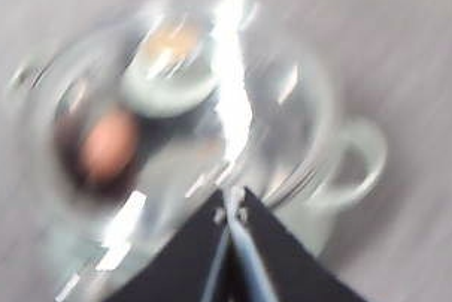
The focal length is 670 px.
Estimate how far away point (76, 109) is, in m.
0.544
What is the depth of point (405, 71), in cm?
69.9
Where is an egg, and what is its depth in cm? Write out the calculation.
Pixel: (109, 145)
Edges: (83, 173), (135, 121)
Span in the image = √((135 - 83)² + (173 - 121)²) = 74 px
Actual span ≈ 6.2 cm
Distance from the camera = focal length · actual span / span in the image = 670 · 6.2 / 74 = 56.1 cm
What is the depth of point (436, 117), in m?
0.656
